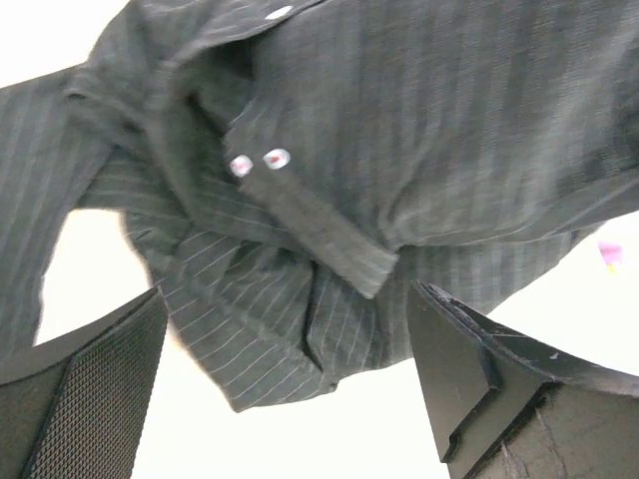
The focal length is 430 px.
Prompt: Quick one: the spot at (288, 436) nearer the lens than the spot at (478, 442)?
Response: Nope.

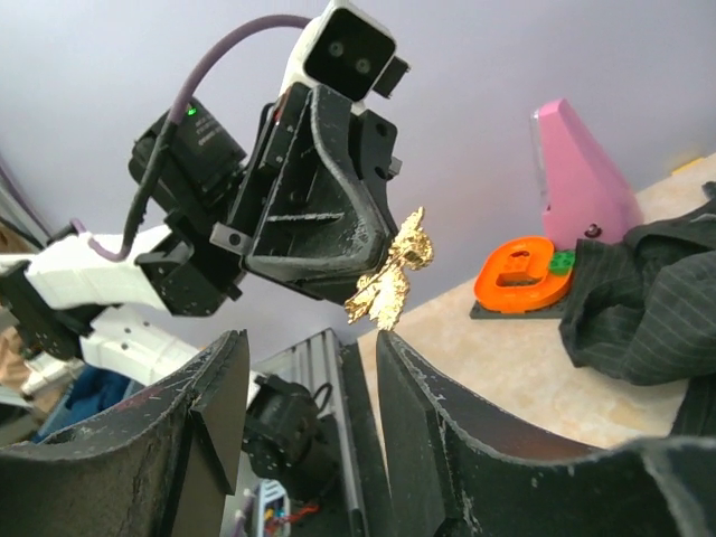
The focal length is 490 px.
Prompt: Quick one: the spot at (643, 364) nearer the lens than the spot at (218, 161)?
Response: Nope.

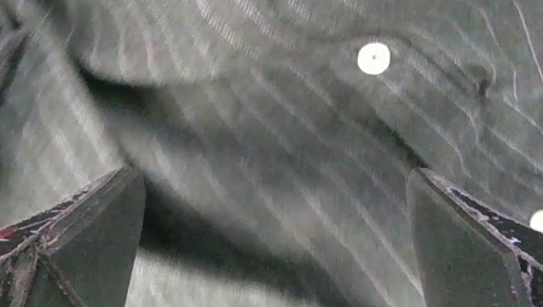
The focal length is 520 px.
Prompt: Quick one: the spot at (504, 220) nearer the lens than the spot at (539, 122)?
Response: Yep.

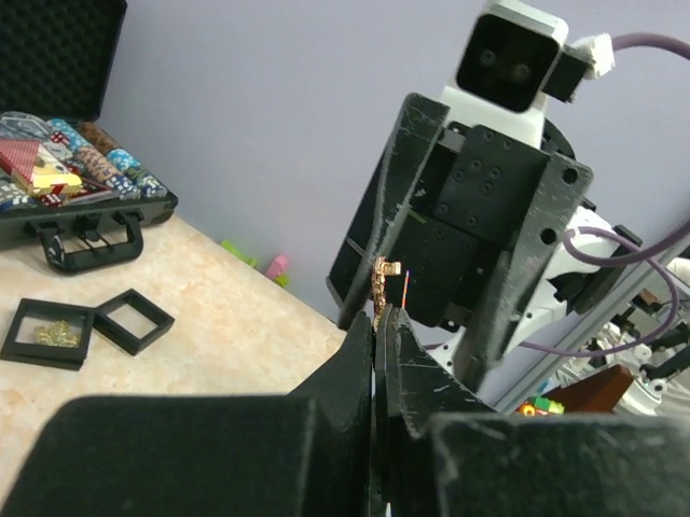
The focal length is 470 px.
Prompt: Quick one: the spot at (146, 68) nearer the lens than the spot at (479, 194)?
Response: Nope.

